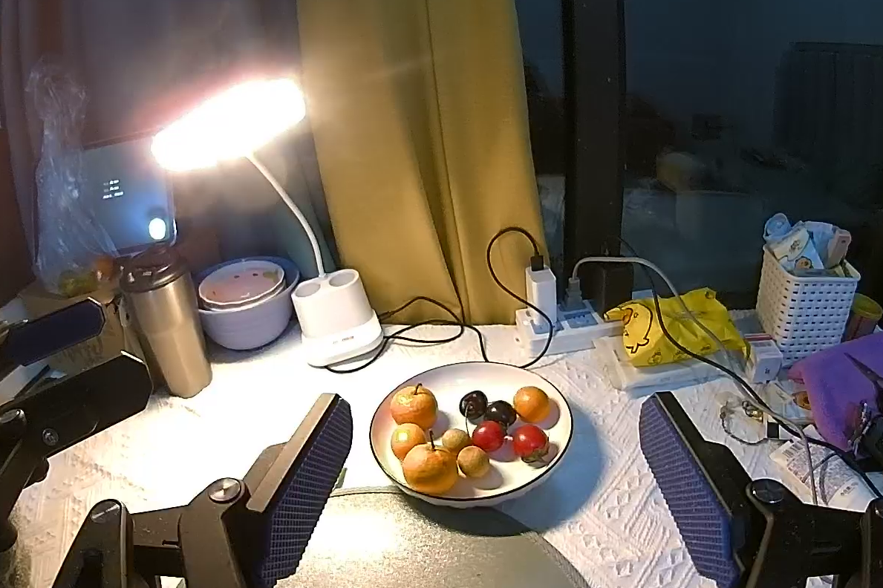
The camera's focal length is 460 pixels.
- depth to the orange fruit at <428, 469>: 32.0 centimetres
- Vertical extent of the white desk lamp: 31.1 centimetres
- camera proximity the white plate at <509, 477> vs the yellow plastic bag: the white plate
